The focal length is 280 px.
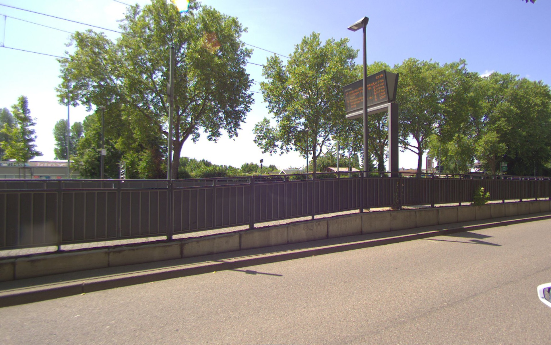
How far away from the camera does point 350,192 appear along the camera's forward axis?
651 centimetres

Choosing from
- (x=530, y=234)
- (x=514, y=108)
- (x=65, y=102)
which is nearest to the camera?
(x=530, y=234)

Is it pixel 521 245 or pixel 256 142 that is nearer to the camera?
pixel 521 245

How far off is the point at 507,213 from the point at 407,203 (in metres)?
4.84

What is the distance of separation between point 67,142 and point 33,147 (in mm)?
3285

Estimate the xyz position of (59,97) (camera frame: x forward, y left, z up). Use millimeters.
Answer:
(23316, 18005, 6132)

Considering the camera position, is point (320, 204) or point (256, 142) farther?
point (256, 142)

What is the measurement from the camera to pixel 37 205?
371 cm

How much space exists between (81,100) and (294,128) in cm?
2142

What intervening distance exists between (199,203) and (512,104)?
67629mm

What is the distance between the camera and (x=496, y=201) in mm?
9793

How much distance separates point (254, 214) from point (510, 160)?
252ft

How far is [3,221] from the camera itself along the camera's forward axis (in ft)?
11.7

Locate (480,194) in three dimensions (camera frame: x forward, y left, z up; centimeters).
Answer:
(933, -671, -62)

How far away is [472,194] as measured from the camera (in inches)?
357

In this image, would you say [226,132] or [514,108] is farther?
[514,108]

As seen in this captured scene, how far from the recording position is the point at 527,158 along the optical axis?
207 feet

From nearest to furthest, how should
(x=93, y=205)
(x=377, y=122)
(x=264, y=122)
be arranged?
(x=93, y=205) < (x=264, y=122) < (x=377, y=122)

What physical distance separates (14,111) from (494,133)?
230 feet

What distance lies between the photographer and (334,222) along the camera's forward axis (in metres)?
6.03

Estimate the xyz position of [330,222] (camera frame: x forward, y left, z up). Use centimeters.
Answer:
(603, -112, -97)

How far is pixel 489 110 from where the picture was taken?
5375 cm

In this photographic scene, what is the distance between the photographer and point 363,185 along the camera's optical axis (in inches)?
267
